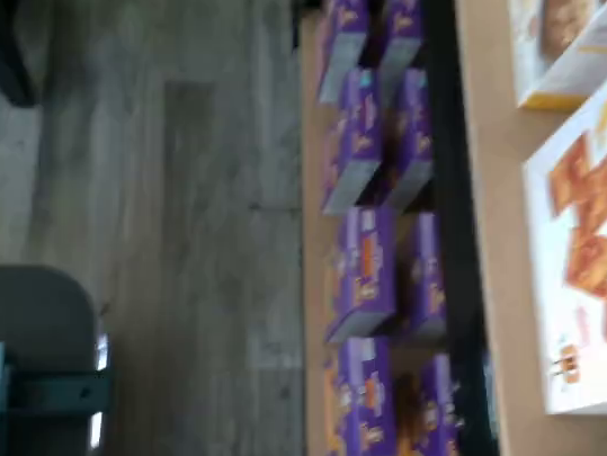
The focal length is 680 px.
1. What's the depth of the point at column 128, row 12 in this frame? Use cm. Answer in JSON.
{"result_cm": 123.4}
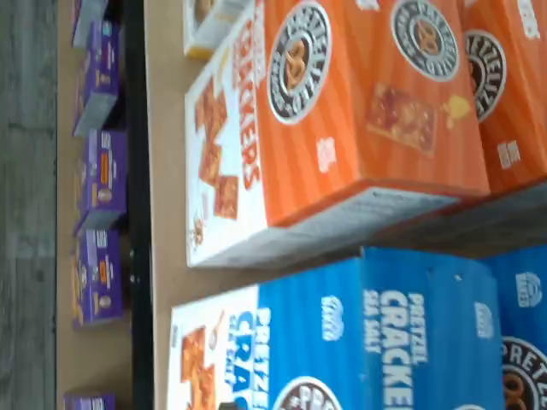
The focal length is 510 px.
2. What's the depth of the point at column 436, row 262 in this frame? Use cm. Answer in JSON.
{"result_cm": 19.4}
